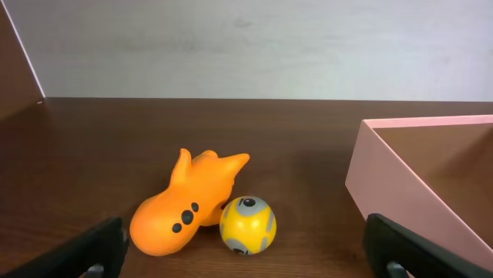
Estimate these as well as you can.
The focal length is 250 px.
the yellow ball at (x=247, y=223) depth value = 23.5 centimeters
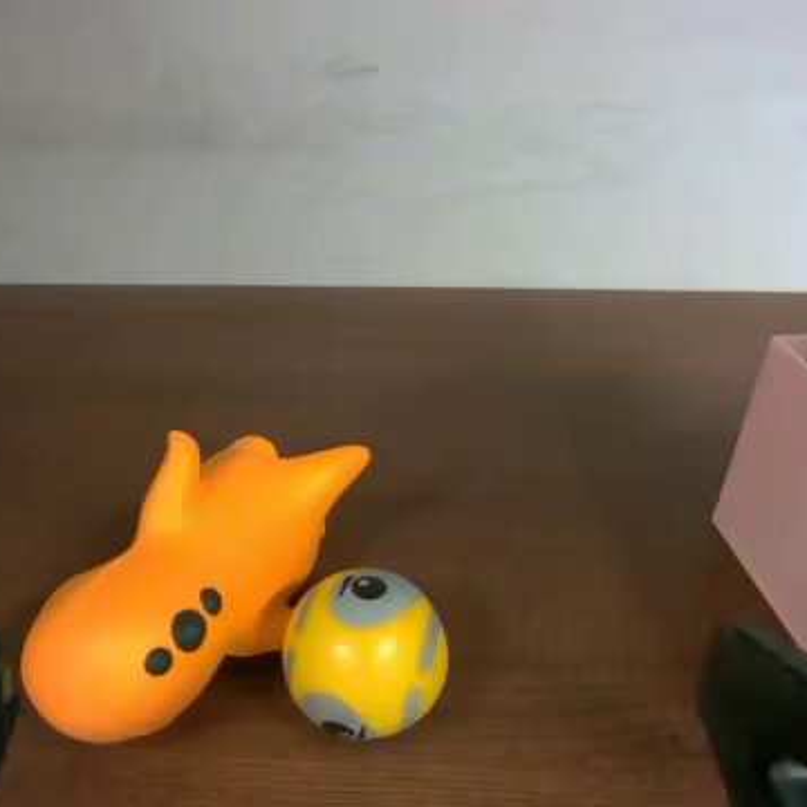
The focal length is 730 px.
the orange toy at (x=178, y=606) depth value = 24.9 centimeters
